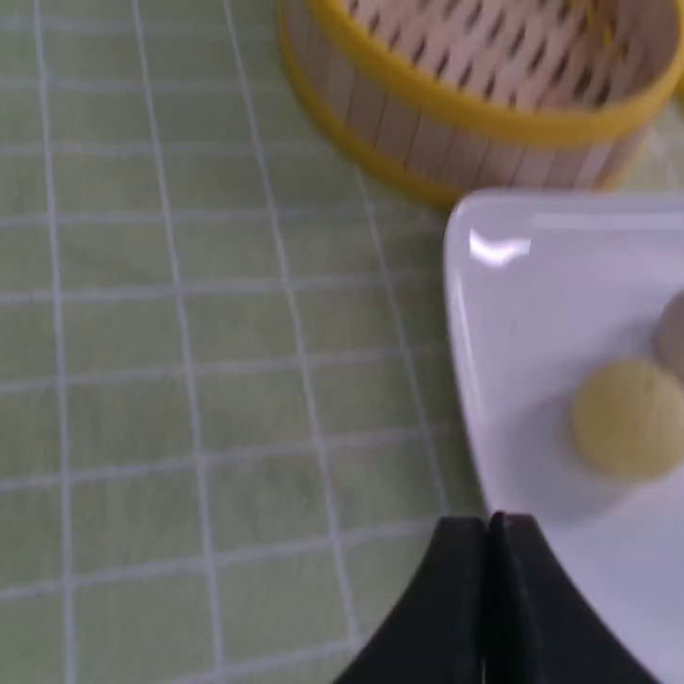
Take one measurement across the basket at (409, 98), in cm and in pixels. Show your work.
Physical span: about 19.1 cm
Edge pixels: (302, 103), (665, 103)
Apparent span = 665 - 302 = 363 px
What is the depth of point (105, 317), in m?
0.365
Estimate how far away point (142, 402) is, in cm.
34.9
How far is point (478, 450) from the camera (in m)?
0.361
